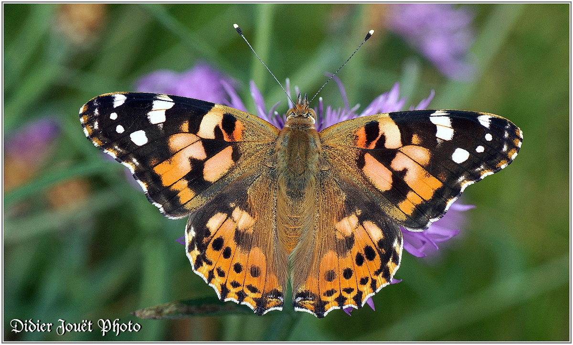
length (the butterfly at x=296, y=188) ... 5 cm
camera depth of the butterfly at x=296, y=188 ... 10 cm
